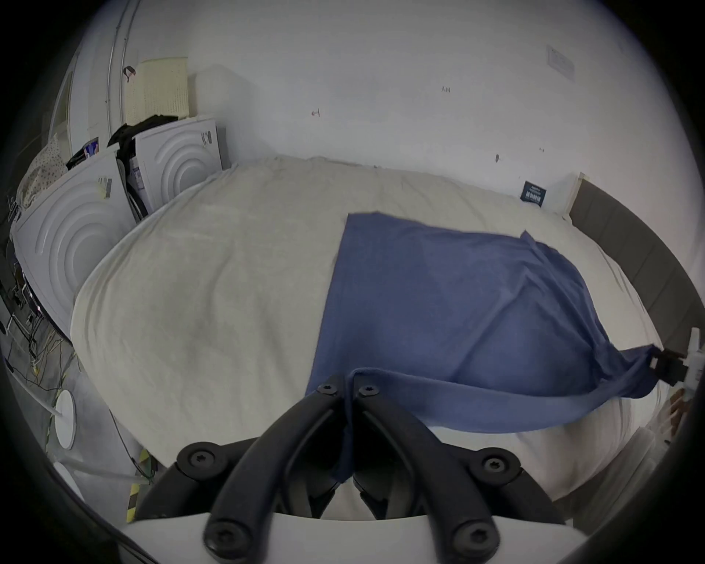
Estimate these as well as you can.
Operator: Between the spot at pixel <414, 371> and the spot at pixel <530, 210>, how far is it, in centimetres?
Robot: 104 centimetres
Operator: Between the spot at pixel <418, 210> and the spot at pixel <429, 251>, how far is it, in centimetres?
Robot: 19 centimetres
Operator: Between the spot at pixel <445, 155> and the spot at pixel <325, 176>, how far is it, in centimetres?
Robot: 68 centimetres
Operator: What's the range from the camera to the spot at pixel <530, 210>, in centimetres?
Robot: 73 centimetres
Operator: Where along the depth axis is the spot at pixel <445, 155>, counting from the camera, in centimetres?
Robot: 89 centimetres
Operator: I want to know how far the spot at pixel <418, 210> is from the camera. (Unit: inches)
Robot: 20 inches
